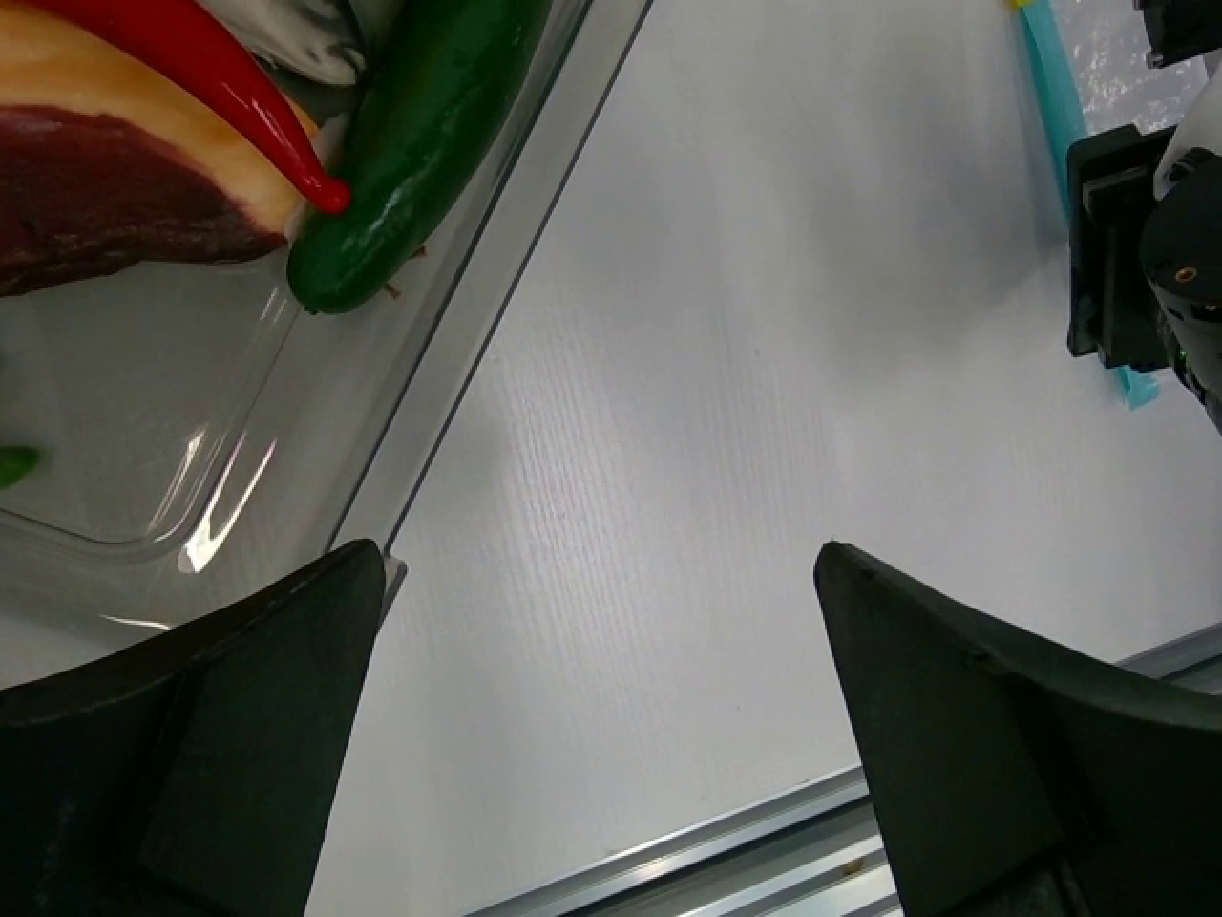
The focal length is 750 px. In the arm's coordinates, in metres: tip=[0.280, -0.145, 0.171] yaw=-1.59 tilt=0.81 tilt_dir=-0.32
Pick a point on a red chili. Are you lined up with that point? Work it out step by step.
Red chili: pixel (172, 37)
Going straight down, the gripper lands at: (488, 473)
Offset right in the image ≈ -0.094 m
Offset up in the image ≈ 0.128 m
Image right, in the arm's axes = (cos(yaw), sin(yaw)) = (cos(-1.59), sin(-1.59)) = (-0.019, -1.000)
Image up, in the arm's axes = (-sin(yaw), cos(yaw)) = (1.000, -0.019)
Move = offset right × image right + offset up × image up = -0.094 × (-0.019, -1.000) + 0.128 × (1.000, -0.019) = (0.130, 0.092) m
Goal = tip + move = (0.280, -0.145) + (0.130, 0.092) = (0.410, -0.053) m
Distance to move = √(0.130² + 0.092²) = 0.159 m
Lined up (within 0.02 m)? 0.159 ≥ 0.02, so no
